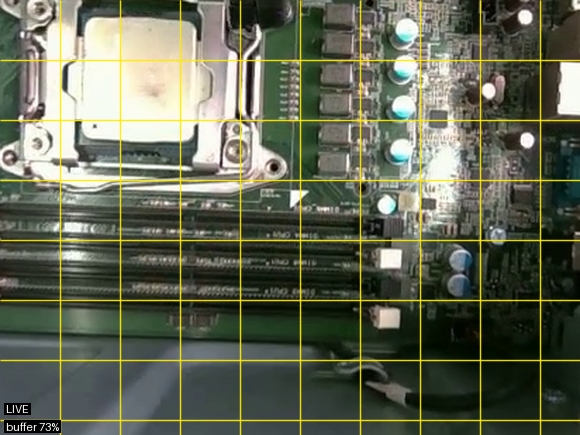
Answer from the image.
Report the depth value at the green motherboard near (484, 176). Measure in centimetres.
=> Seen from the camera, the green motherboard near (484, 176) lies at a depth of 19.9 centimetres.
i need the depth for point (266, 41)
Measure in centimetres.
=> The distance between the lens and point (266, 41) is 20.0 centimetres.
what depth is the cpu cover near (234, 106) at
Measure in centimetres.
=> From the look of it, the cpu cover near (234, 106) is 19.6 centimetres from the camera.
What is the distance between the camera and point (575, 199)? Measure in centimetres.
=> Point (575, 199) is at a depth of 19.5 centimetres.
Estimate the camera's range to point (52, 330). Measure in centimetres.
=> The range from the camera to point (52, 330) is 20.5 centimetres.
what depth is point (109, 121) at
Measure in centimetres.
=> Point (109, 121) lies at roughly 19.5 centimetres from the camera.
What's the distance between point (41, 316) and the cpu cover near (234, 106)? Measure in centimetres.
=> The segment joining point (41, 316) and the cpu cover near (234, 106) has a length of 10.2 centimetres.
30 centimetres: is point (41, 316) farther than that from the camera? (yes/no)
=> no
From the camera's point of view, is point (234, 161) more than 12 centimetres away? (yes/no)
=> yes
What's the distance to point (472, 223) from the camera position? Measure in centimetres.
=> From the lens, point (472, 223) is about 20.0 centimetres away.
